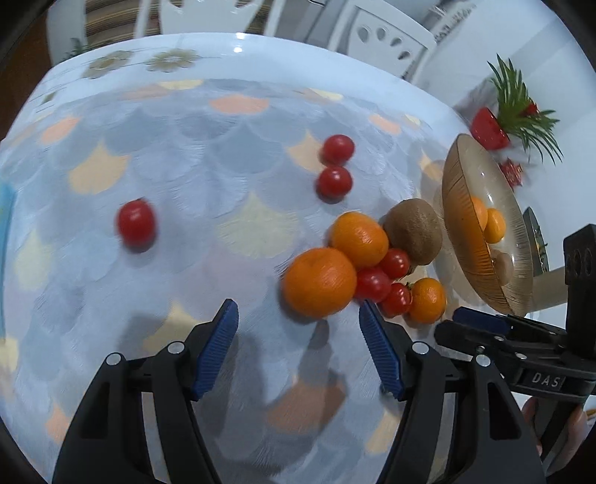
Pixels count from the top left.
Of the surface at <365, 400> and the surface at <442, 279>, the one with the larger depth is the surface at <442, 279>.
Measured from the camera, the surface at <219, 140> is 16 centimetres away.
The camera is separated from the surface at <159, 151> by 14 centimetres.
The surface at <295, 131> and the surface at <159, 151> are 12 centimetres apart.
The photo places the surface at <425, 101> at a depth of 44 centimetres.
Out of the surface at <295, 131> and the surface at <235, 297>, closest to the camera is the surface at <235, 297>.
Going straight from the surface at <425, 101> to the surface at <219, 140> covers 55 centimetres.
